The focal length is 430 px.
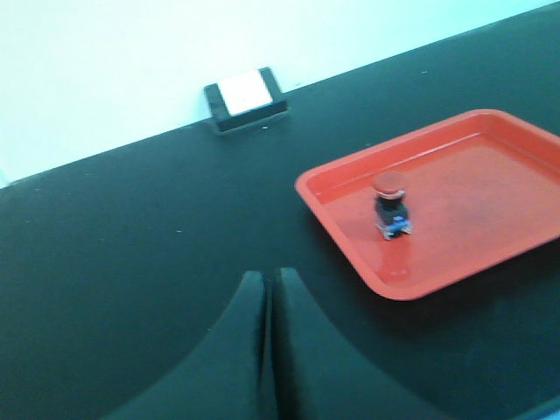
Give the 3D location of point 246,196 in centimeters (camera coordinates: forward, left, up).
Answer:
(65.3, 3.7, -1.0)

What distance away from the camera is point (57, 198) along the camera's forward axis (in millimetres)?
764

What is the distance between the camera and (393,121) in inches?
29.39

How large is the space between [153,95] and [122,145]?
12.3cm

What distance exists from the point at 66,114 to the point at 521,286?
0.787 meters

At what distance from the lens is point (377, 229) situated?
1.741 feet

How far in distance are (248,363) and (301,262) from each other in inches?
17.67

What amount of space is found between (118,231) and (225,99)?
0.347m

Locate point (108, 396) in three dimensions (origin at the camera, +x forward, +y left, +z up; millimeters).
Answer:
(422, 158, -201)

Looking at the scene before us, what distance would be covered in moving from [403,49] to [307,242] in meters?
0.642

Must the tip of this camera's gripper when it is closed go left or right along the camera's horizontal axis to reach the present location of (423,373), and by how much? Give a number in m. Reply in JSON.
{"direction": "right", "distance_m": 0.132}

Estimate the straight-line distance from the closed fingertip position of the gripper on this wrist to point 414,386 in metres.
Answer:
0.311

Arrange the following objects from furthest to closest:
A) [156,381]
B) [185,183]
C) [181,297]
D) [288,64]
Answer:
[288,64] → [185,183] → [181,297] → [156,381]

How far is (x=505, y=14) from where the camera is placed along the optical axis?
102.6cm

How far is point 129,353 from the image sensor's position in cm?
45.9

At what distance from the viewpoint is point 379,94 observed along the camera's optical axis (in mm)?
843

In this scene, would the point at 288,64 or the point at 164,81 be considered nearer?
the point at 164,81

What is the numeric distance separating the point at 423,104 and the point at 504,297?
436 mm

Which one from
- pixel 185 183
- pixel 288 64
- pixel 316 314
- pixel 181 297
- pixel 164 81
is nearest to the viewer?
pixel 316 314

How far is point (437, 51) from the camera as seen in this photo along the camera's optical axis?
95.2 centimetres

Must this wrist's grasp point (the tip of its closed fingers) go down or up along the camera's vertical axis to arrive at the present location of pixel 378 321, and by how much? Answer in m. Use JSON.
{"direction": "down", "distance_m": 0.100}

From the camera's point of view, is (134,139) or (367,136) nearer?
(367,136)

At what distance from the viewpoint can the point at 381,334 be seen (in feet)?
1.365

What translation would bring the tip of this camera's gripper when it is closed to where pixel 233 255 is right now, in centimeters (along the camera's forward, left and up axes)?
(43.0, 4.9, -5.4)

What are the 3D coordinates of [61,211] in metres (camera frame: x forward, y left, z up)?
(0.727, 0.350, -0.036)

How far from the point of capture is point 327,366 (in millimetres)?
72

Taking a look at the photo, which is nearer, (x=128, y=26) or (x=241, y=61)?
(x=128, y=26)
